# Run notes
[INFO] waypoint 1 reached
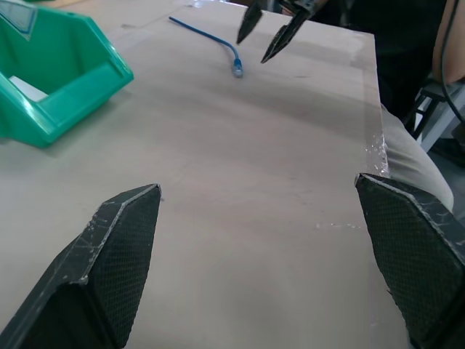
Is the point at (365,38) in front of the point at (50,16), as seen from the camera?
no
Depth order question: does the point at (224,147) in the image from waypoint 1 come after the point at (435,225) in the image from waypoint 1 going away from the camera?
yes
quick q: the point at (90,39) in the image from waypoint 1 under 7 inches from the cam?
no
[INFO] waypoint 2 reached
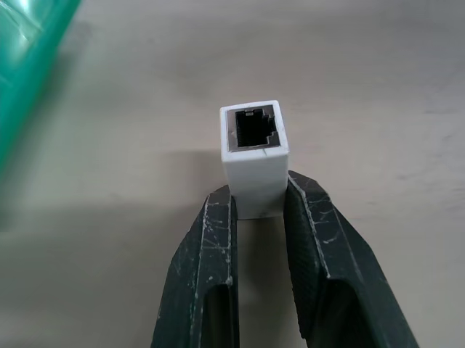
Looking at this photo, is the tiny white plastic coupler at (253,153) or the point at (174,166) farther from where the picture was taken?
the point at (174,166)
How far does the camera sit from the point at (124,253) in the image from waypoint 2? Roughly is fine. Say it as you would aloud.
four inches
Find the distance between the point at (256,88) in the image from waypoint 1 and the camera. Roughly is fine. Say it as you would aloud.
fourteen inches
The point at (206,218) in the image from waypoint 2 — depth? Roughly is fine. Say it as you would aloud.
three inches
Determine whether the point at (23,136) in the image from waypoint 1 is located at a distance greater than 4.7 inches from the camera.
yes
